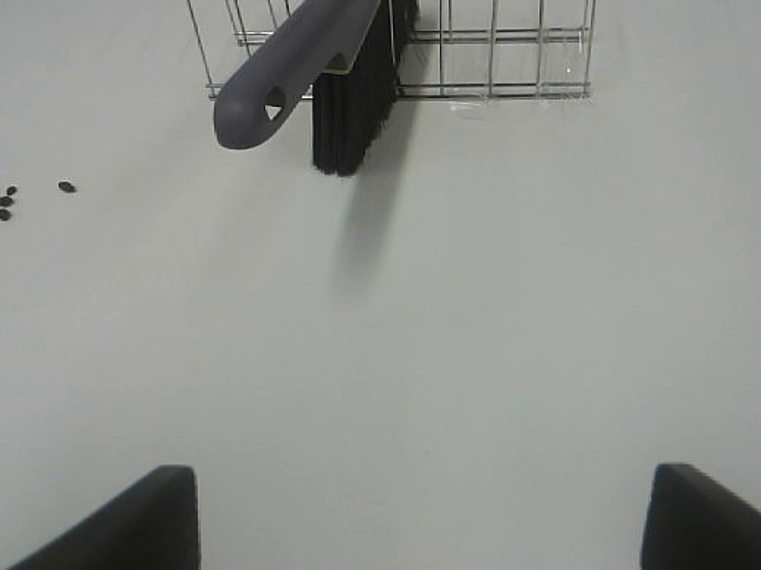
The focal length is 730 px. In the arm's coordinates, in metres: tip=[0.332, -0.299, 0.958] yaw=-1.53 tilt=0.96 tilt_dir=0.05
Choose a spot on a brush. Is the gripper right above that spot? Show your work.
Brush: pixel (305, 66)
Spot straight below the gripper: below the picture
Error right in the picture ≈ -0.057 m
Error up in the picture ≈ 0.293 m
Picture right, in the arm's axes = (cos(yaw), sin(yaw)) = (cos(-1.53), sin(-1.53)) = (0.041, -0.999)
Picture up, in the arm's axes = (-sin(yaw), cos(yaw)) = (0.999, 0.041)
Move = error right × picture right + error up × picture up = -0.057 × (0.041, -0.999) + 0.293 × (0.999, 0.041) = (0.290, 0.069) m
Target = tip + move = (0.332, -0.299) + (0.290, 0.069) = (0.622, -0.230) m
Distance to move = √(0.290² + 0.069²) = 0.298 m
Lined up (within 0.02 m)? 0.298 ≥ 0.02, so no
